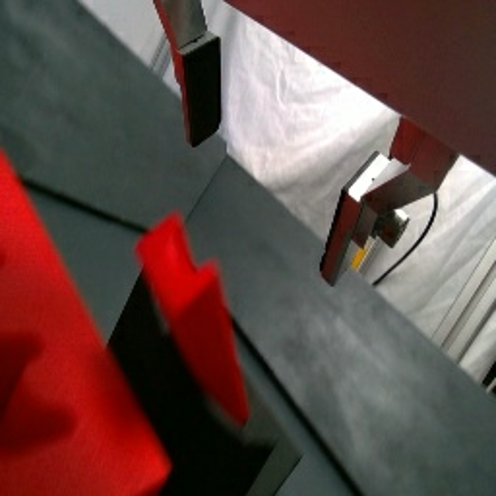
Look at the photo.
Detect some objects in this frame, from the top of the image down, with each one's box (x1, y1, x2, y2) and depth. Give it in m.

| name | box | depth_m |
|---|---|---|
| red plastic part | [0, 153, 170, 496] | 0.115 |
| red plastic part | [138, 215, 250, 424] | 0.127 |
| black block | [108, 277, 298, 496] | 0.157 |

